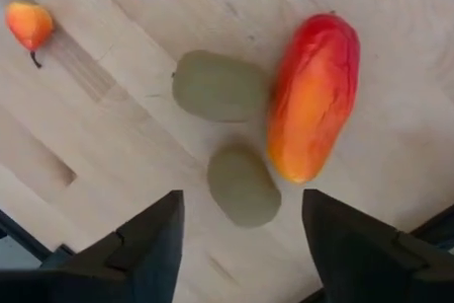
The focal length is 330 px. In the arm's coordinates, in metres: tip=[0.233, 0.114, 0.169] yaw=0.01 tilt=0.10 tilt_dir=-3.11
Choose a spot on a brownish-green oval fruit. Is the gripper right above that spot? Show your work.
Brownish-green oval fruit: pixel (221, 84)
Where the gripper would land: (244, 102)
Gap right in the image ≈ -0.017 m
Gap up in the image ≈ 0.014 m
Image right, in the arm's axes = (cos(yaw), sin(yaw)) = (cos(0.01), sin(0.01)) = (1.000, 0.010)
Image up, in the arm's axes = (-sin(yaw), cos(yaw)) = (-0.010, 1.000)
Move = gap right · image right + gap up · image up = -0.017 · (1.000, 0.010) + 0.014 · (-0.010, 1.000) = (-0.017, 0.014) m
New position = tip + move = (0.233, 0.114) + (-0.017, 0.014) = (0.216, 0.128) m
Distance to move = √((-0.017)² + 0.014²) = 0.022 m
Lined up (within 0.02 m)? 0.022 ≥ 0.02, so no
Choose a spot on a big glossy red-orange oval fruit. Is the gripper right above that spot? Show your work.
Big glossy red-orange oval fruit: pixel (315, 87)
Where the gripper would land: (244, 102)
Gap right in the image ≈ 0.052 m
Gap up in the image ≈ 0.011 m
Image right, in the arm's axes = (cos(yaw), sin(yaw)) = (cos(0.01), sin(0.01)) = (1.000, 0.010)
Image up, in the arm's axes = (-sin(yaw), cos(yaw)) = (-0.010, 1.000)
Move = gap right · image right + gap up · image up = 0.052 · (1.000, 0.010) + 0.011 · (-0.010, 1.000) = (0.052, 0.012) m
New position = tip + move = (0.233, 0.114) + (0.052, 0.012) = (0.285, 0.126) m
Distance to move = √(0.052² + 0.012²) = 0.053 m
Lined up (within 0.02 m)? 0.053 ≥ 0.02, so no
